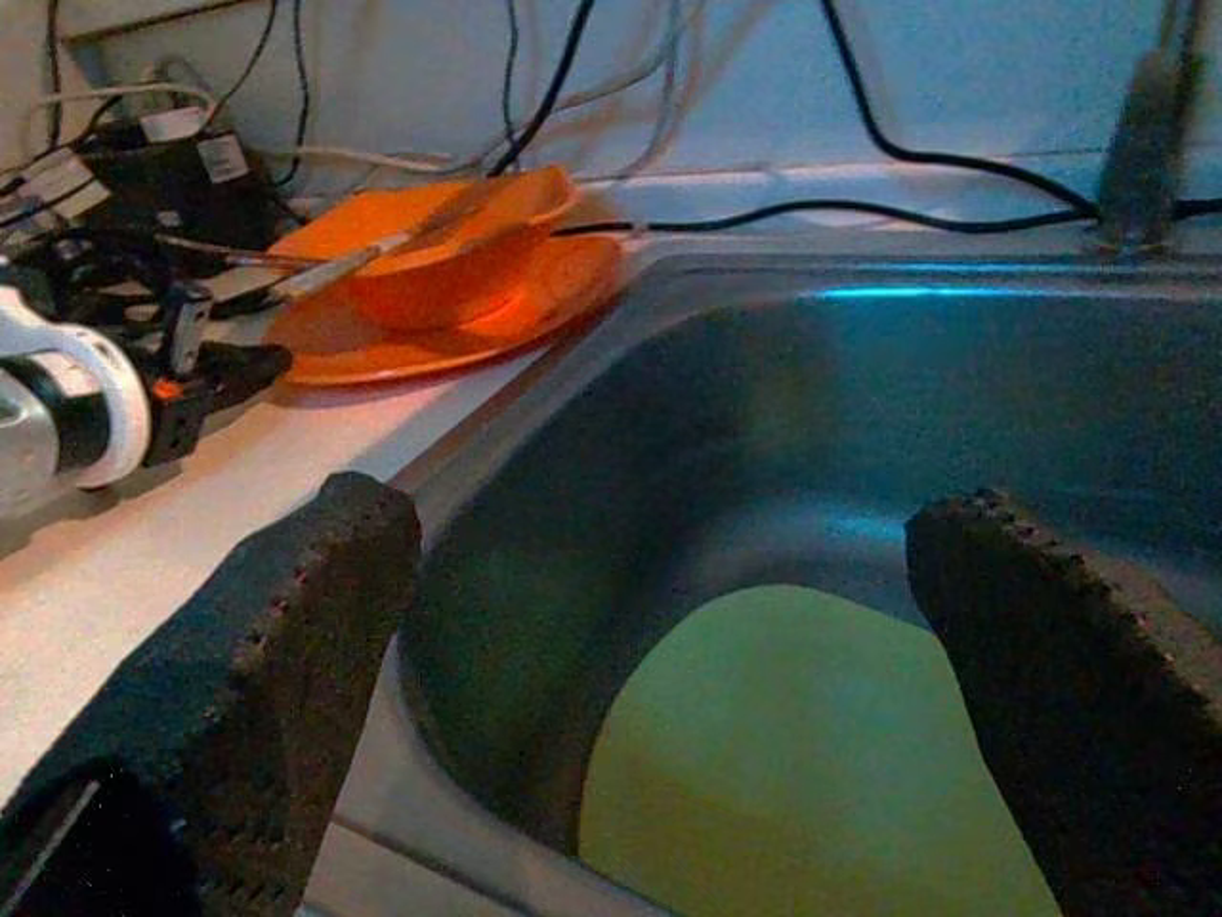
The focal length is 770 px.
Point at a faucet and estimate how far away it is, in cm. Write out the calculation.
Position in the image: (1138, 182)
Opposite edges: (1119, 120), (1183, 131)
Span in the image = sqrt((1183 - 1119)^2 + (131 - 120)^2) = 65 px
Actual span ≈ 2.9 cm
Depth = focal length * actual span / span in the image = 770 * 2.9 / 65 = 34.4 cm
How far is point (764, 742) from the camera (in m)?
0.35
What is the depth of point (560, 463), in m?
0.35
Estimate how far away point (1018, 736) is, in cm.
8.1
